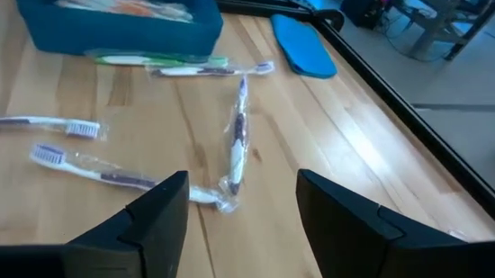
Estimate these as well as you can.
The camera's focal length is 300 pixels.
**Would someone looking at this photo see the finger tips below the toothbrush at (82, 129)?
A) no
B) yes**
B)

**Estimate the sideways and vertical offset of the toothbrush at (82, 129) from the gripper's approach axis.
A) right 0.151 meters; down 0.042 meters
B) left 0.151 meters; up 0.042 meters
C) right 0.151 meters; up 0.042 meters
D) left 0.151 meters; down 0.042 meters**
D)

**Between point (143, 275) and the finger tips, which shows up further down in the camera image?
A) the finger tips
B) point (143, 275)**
B)

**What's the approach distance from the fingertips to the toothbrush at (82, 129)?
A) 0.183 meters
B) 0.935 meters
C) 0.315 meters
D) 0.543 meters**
A)

